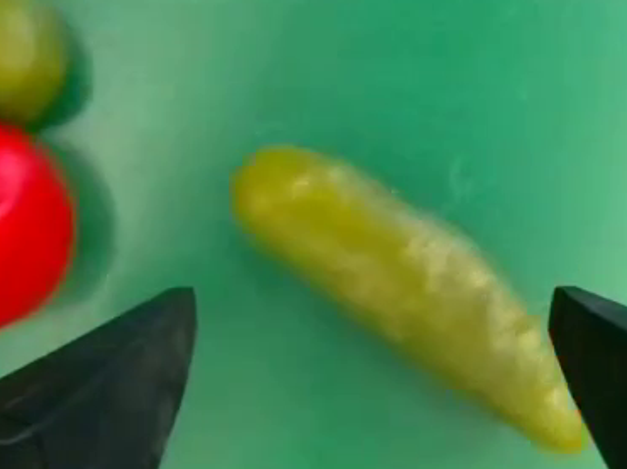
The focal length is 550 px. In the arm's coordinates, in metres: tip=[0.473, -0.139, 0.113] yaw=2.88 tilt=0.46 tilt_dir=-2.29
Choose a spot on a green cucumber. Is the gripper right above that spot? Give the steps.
Green cucumber: pixel (407, 288)
Spot straight below the gripper: (316, 294)
Error right in the image ~ 0.027 m
Error up in the image ~ 0.003 m
Image right, in the arm's axes = (cos(yaw), sin(yaw)) = (cos(2.88), sin(2.88)) = (-0.966, 0.259)
Image up, in the arm's axes = (-sin(yaw), cos(yaw)) = (-0.259, -0.966)
Move = error right * image right + error up * image up = 0.027 * (-0.966, 0.259) + 0.003 * (-0.259, -0.966) = (-0.027, 0.004) m
New position = tip + move = (0.473, -0.139) + (-0.027, 0.004) = (0.446, -0.135) m
Distance to move = sqrt((-0.027)**2 + 0.004**2) = 0.027 m
Lined up (within 0.02 m)? 0.027 >= 0.02, so no
